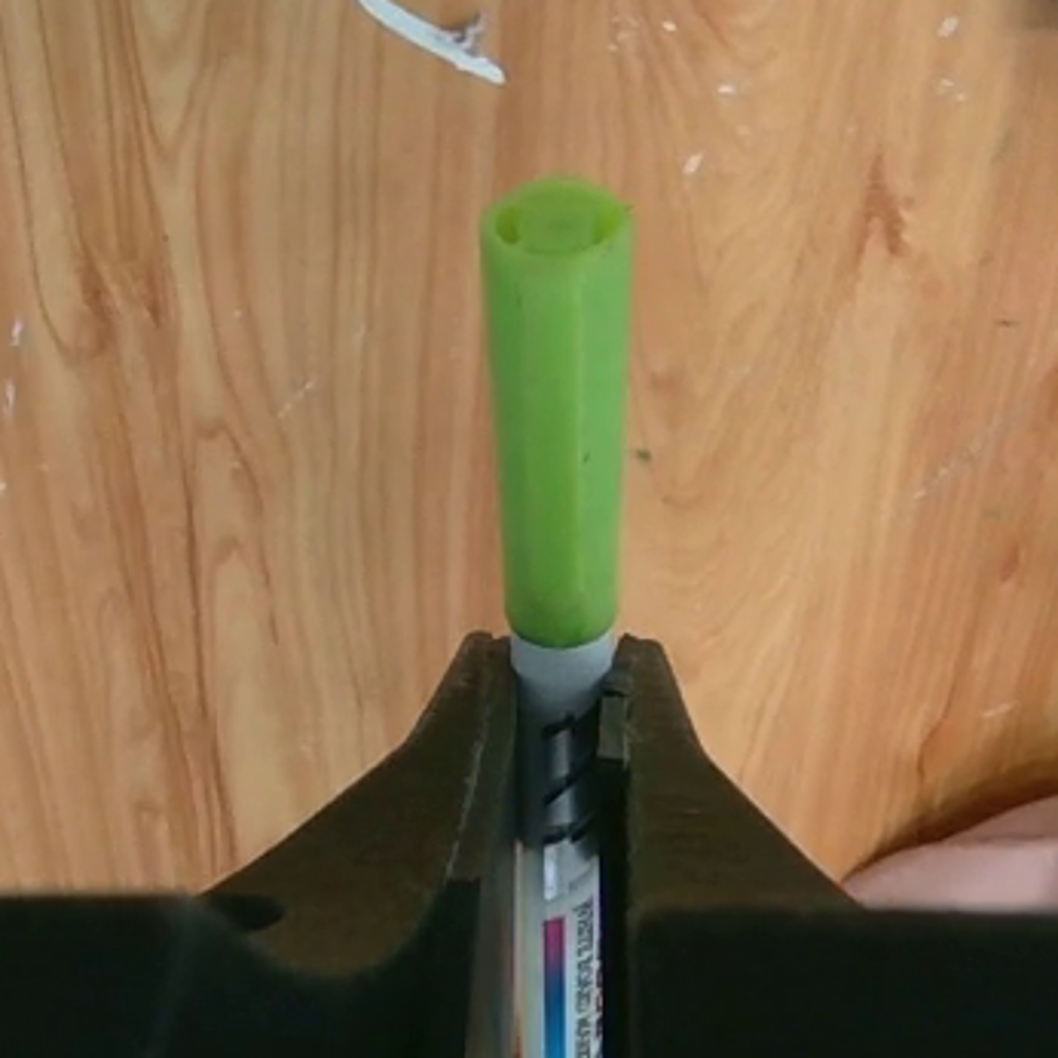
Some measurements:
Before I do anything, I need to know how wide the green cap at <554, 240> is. roughly 0.4in
